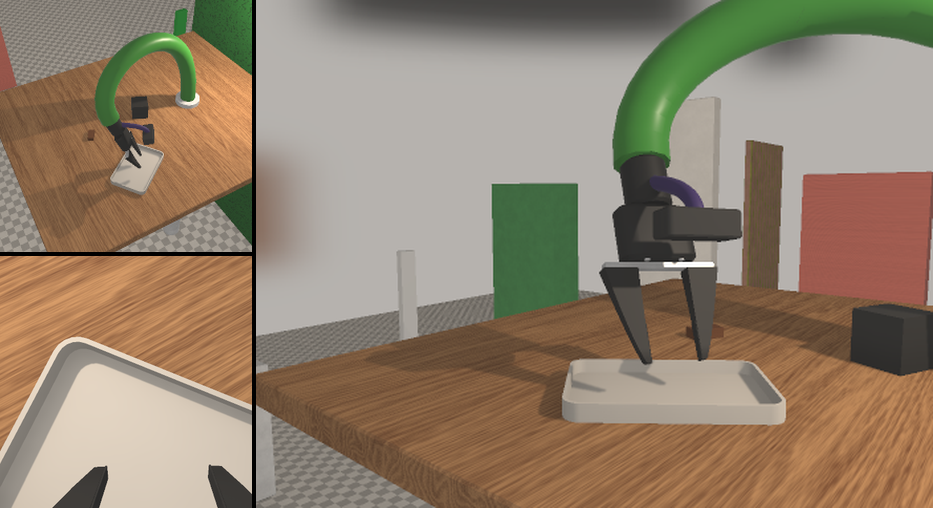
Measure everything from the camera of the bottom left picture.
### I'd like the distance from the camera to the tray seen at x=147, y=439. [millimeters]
129mm

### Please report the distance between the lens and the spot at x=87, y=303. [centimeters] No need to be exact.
15cm

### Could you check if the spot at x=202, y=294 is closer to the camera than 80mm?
No

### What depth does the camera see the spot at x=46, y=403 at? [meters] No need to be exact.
0.14m

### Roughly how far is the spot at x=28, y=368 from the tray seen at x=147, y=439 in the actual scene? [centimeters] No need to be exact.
9cm

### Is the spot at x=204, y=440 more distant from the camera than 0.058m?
Yes

